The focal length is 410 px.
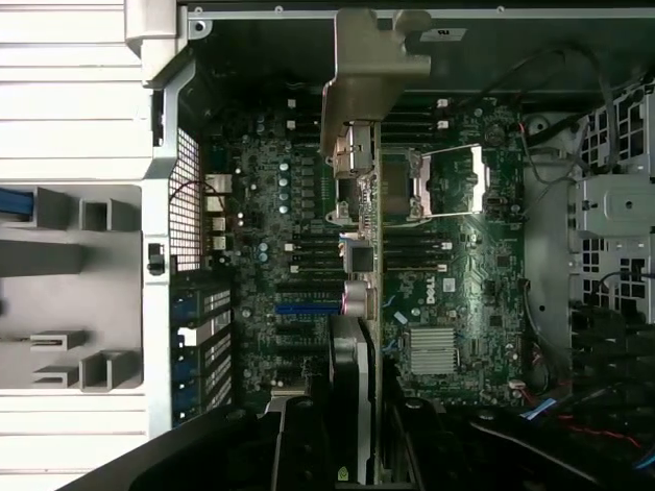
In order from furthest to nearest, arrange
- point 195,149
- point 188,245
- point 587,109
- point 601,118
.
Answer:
point 587,109
point 601,118
point 195,149
point 188,245

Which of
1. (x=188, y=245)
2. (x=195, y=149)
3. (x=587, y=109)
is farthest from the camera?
(x=587, y=109)

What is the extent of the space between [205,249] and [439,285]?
22.5 centimetres

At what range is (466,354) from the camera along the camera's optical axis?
0.399 m

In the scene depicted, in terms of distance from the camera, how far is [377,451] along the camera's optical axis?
0.122 metres

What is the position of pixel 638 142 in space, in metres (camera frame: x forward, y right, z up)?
(0.339, 0.260, 0.086)

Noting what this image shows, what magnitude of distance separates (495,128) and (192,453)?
40.1 cm

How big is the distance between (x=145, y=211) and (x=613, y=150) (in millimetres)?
357

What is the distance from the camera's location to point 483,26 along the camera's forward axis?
27.8 cm

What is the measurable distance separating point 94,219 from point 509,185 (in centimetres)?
40.4

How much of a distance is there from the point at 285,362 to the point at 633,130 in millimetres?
371

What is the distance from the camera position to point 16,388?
41.2cm

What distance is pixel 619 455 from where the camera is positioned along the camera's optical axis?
334mm

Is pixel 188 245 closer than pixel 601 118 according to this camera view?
Yes

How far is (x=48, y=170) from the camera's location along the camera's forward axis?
0.424 m

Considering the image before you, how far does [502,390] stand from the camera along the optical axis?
399mm

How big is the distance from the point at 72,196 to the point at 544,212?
482 mm

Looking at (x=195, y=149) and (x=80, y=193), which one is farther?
(x=80, y=193)

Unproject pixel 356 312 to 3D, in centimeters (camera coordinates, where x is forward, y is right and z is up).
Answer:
(14.9, 1.0, -2.4)

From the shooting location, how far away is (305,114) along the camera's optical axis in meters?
0.400

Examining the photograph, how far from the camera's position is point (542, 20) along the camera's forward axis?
265 mm

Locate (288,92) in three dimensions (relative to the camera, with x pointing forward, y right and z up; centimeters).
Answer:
(39.4, -3.7, 14.7)

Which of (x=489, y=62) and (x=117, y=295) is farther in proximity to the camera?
(x=117, y=295)
